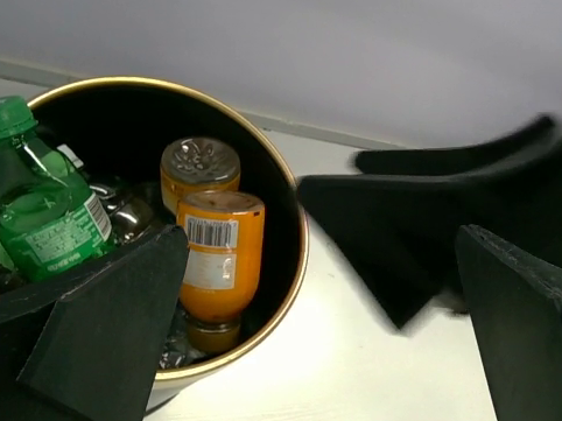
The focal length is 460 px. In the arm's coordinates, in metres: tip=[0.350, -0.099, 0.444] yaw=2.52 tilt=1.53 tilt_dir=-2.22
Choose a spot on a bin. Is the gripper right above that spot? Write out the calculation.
Bin: at (296, 247)
Spot straight below the gripper: (182, 359)
Gap right in the picture ≈ 0.075 m
Gap up in the picture ≈ 0.098 m
Picture right, in the arm's axes = (cos(yaw), sin(yaw)) = (cos(2.52), sin(2.52)) = (-0.813, 0.582)
Picture up, in the arm's axes = (-sin(yaw), cos(yaw)) = (-0.582, -0.813)
Move = gap right * picture right + gap up * picture up = 0.075 * (-0.813, 0.582) + 0.098 * (-0.582, -0.813) = (-0.118, -0.036) m
Target = tip + move = (0.350, -0.099) + (-0.118, -0.036) = (0.232, -0.135) m
Distance to move = sqrt((-0.118)^2 + (-0.036)^2) = 0.123 m
Lined up (within 0.02 m)? 0.123 >= 0.02, so no
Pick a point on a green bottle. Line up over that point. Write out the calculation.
Green bottle: at (37, 207)
Spot straight below the gripper: (182, 359)
Gap right in the picture ≈ -0.099 m
Gap up in the picture ≈ 0.072 m
Picture right, in the arm's axes = (cos(yaw), sin(yaw)) = (cos(2.52), sin(2.52)) = (-0.813, 0.582)
Picture up, in the arm's axes = (-sin(yaw), cos(yaw)) = (-0.582, -0.813)
Move = gap right * picture right + gap up * picture up = -0.099 * (-0.813, 0.582) + 0.072 * (-0.582, -0.813) = (0.039, -0.116) m
Target = tip + move = (0.350, -0.099) + (0.039, -0.116) = (0.389, -0.215) m
Distance to move = sqrt(0.039^2 + (-0.116)^2) = 0.122 m
Lined up before moving (within 0.02 m)? 0.122 >= 0.02, so no
